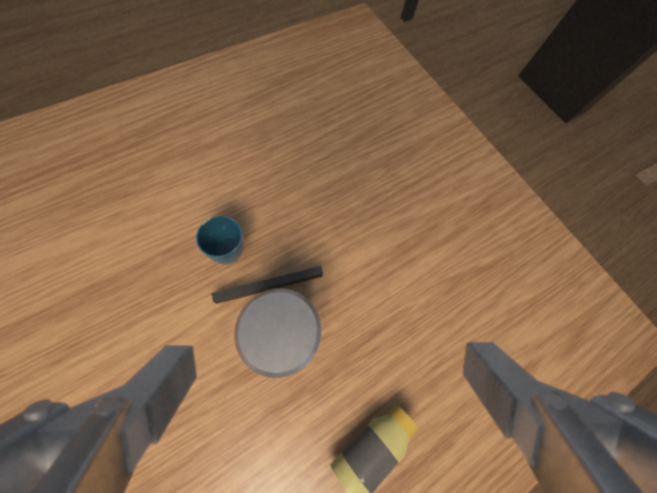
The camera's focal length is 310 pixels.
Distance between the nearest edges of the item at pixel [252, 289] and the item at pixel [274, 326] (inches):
0.9
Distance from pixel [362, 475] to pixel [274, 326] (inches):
6.5
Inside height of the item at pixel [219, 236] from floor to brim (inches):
1.9
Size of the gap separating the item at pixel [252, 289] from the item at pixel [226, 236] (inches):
1.1
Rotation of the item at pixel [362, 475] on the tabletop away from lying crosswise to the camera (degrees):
40
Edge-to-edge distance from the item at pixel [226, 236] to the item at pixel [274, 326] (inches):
2.7
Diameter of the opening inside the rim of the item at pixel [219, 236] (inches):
1.8
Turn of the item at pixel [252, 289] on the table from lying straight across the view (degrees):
16
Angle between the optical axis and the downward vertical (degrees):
21
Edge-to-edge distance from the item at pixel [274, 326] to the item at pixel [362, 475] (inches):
3.5
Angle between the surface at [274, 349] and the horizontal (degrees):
0
